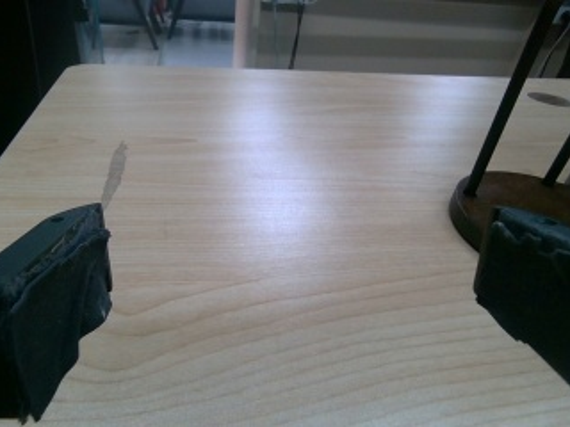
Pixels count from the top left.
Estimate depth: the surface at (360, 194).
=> 25.0 cm
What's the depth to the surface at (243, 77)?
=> 42.7 cm
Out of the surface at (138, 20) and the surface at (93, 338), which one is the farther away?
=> the surface at (138, 20)
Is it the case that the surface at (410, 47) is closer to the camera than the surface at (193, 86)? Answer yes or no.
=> no
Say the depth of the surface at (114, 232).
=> 19.1 cm
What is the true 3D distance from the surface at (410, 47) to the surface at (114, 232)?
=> 168.1 cm
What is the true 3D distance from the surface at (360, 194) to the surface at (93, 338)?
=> 17.3 cm
